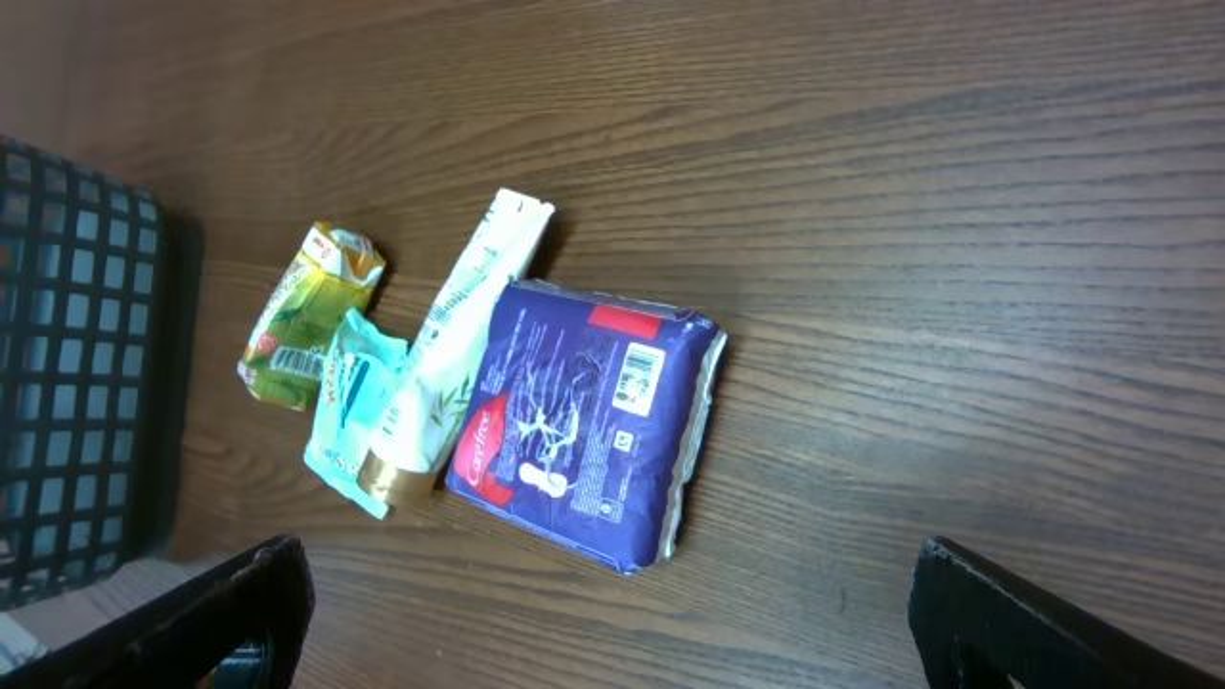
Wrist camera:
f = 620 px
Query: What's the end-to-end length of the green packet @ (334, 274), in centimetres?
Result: around 14 centimeters
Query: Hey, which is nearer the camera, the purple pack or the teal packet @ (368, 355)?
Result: the purple pack
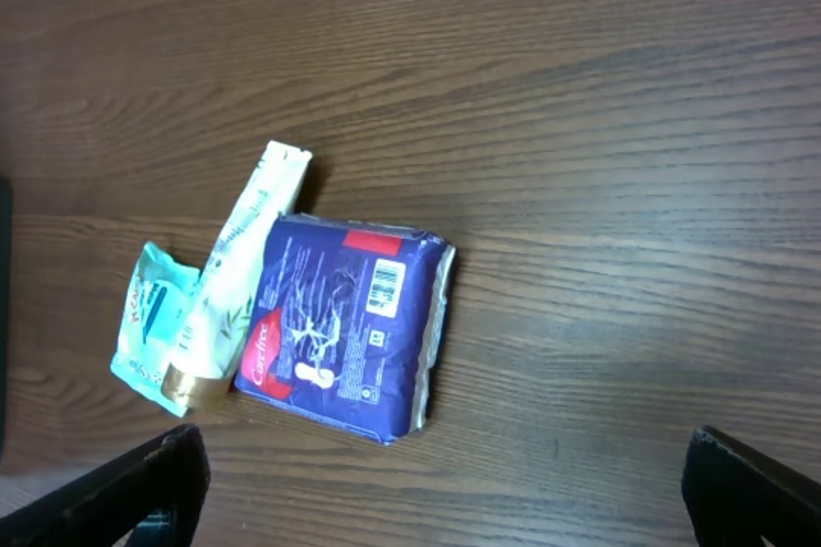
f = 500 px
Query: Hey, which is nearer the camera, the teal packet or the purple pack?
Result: the purple pack
